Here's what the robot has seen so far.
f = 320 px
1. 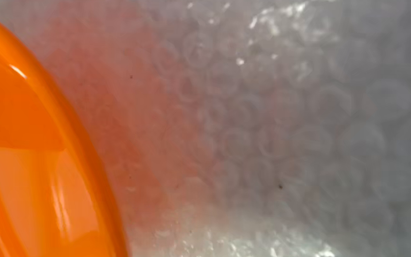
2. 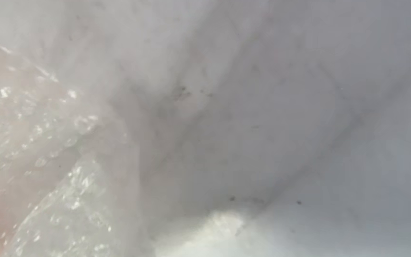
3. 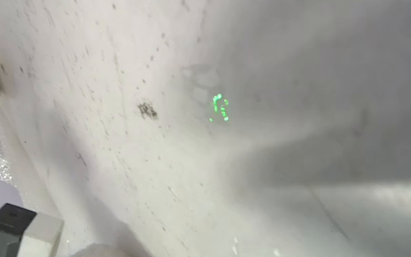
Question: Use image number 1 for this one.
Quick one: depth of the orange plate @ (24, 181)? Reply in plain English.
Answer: Roughly 15.9 cm from the viewpoint.

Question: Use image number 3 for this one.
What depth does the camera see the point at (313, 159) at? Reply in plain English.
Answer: That's 8.6 cm.

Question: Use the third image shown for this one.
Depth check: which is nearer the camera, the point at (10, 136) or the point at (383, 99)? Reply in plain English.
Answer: The point at (383, 99) sits closer.

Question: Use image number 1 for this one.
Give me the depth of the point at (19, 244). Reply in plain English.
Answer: Approximately 16.8 cm.

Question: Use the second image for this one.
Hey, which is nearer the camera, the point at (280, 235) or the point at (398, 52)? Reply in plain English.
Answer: That would be the point at (398, 52).

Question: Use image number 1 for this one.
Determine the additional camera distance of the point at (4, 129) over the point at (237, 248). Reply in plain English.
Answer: 2.2 cm, approximately.

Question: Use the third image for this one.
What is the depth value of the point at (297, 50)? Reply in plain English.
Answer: Close to 7.7 cm.

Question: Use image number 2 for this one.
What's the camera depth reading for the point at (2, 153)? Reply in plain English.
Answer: Estimated at 12.5 cm.

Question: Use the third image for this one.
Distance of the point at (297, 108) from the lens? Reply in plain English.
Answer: Looks like 8.3 cm.

